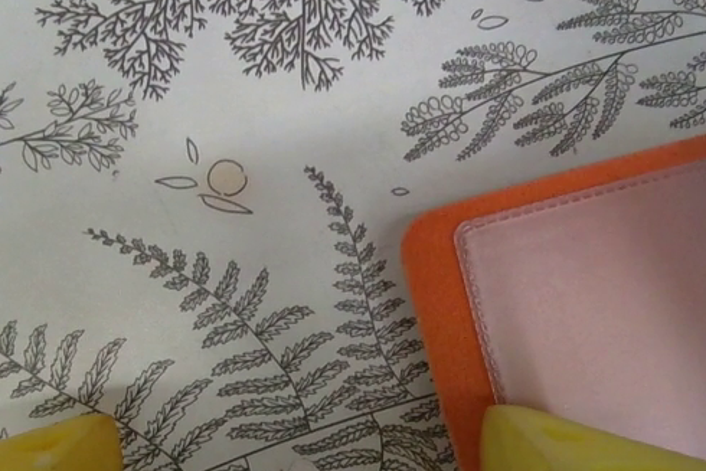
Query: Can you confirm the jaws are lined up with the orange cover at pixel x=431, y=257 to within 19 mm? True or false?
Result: False
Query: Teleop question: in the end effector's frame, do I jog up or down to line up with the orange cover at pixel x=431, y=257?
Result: Up
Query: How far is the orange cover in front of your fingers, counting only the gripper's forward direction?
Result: Around 19 mm
